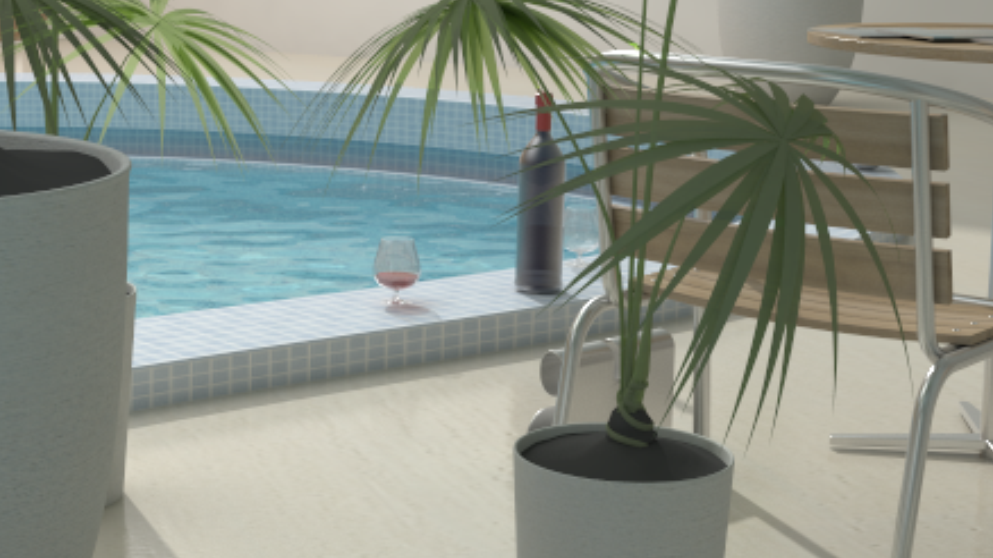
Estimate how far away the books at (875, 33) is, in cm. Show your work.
Edge pixels: (809, 32), (923, 32)
Physical size ≈ 19.2 cm
Apparent size = 923 − 809 = 114 px
Focal length ≈ 2010 px
Distance from the camera = focal length × physical size / apparent size = 2010 × 19.2 / 114 = 338.5 cm
